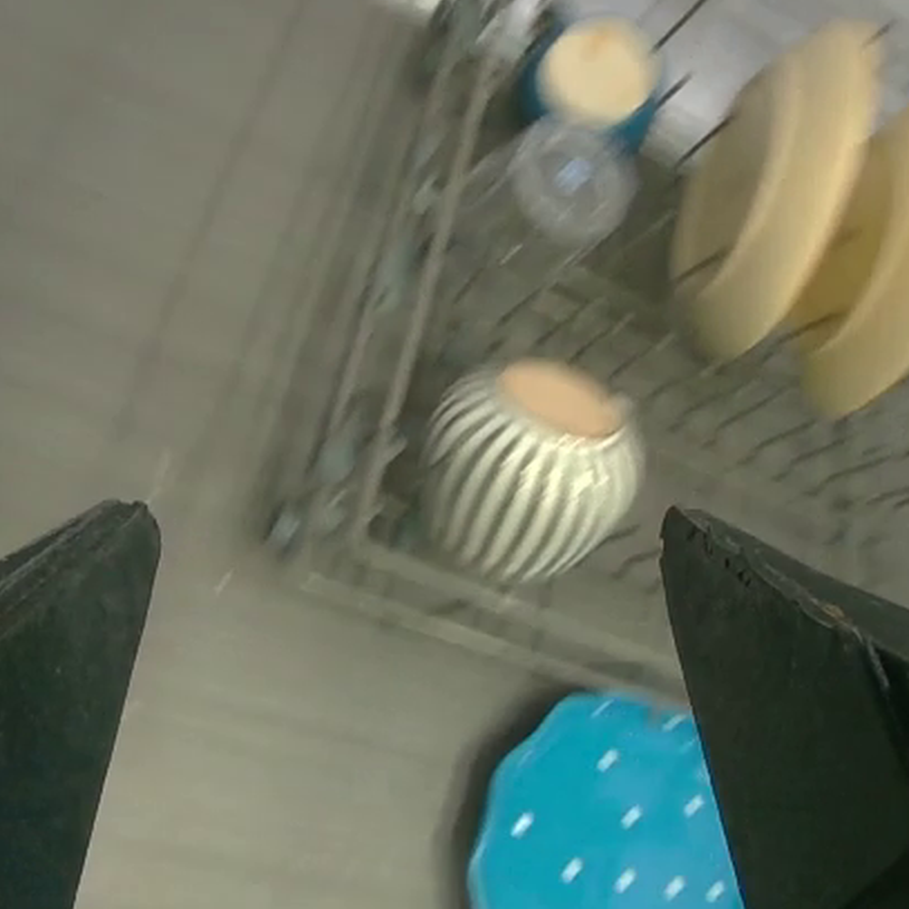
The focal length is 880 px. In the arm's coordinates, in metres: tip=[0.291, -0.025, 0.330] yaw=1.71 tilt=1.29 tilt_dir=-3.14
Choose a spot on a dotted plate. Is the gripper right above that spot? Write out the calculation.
Dotted plate: at (599, 852)
Where the gripper would land: (134, 677)
Gap right in the image ≈ 0.252 m
Gap up in the image ≈ -0.084 m
Image right, in the arm's axes = (cos(yaw), sin(yaw)) = (cos(1.71), sin(1.71)) = (-0.139, 0.990)
Image up, in the arm's axes = (-sin(yaw), cos(yaw)) = (-0.990, -0.139)
Move = gap right × image right + gap up × image up = 0.252 × (-0.139, 0.990) + (-0.084) × (-0.990, -0.139) = (0.048, 0.261) m
Goal = tip + move = (0.291, -0.025) + (0.048, 0.261) = (0.339, 0.236) m
Length of the move = √(0.048² + 0.261²) = 0.265 m
Lined up (within 0.02 m)? 0.265 ≥ 0.02, so no
